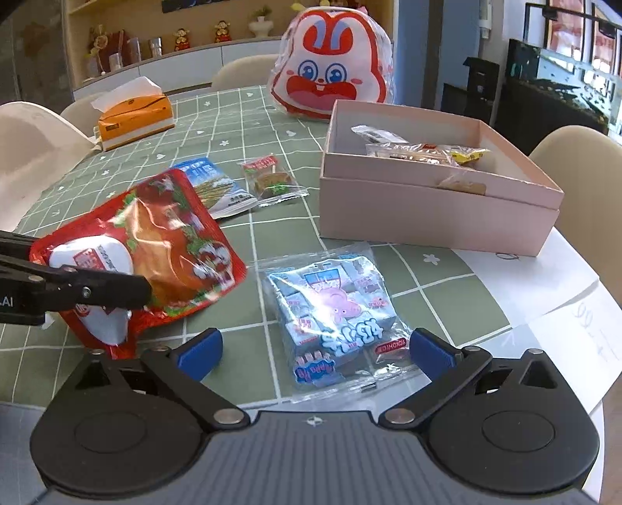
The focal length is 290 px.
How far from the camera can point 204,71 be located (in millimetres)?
1080

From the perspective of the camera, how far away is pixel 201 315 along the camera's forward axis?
16.9 cm

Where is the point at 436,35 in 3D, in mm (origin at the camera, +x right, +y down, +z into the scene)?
(1255, -2314, 2081)

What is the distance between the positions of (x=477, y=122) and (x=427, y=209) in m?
0.229

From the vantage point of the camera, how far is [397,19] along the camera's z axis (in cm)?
102.0

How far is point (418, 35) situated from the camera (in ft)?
7.010

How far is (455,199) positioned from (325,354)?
139 mm

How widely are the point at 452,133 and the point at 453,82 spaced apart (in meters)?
2.669

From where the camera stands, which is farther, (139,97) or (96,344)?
(139,97)

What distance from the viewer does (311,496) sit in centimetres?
3.4

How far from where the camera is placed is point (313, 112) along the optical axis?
450 millimetres

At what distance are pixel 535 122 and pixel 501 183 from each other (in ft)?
6.651

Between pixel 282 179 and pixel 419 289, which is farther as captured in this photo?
pixel 282 179

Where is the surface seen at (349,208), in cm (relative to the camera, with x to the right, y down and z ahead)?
(2.6, -3.8, 20.2)

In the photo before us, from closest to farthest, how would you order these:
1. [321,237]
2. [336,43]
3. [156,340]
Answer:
[156,340] < [321,237] < [336,43]

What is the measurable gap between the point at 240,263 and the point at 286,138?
0.267 metres

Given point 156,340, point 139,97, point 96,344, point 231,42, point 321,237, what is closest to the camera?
point 96,344

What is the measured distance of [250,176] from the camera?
302mm

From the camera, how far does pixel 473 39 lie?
169.8 centimetres

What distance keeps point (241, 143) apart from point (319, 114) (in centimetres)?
15.3

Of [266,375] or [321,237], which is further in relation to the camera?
[321,237]

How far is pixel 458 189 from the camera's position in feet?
0.592

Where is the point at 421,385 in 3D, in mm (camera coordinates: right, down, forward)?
(56, 64, 134)
